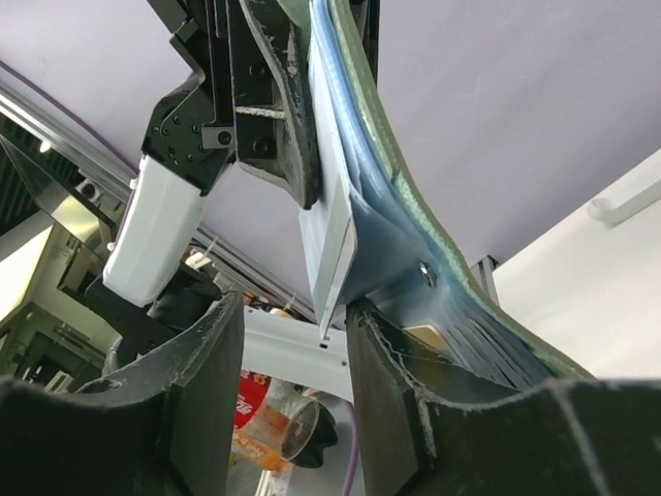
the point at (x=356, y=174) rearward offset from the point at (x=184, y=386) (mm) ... 32
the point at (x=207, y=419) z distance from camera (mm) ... 84
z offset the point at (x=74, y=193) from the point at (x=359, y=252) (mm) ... 476
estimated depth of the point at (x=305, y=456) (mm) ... 701
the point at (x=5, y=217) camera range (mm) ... 3847
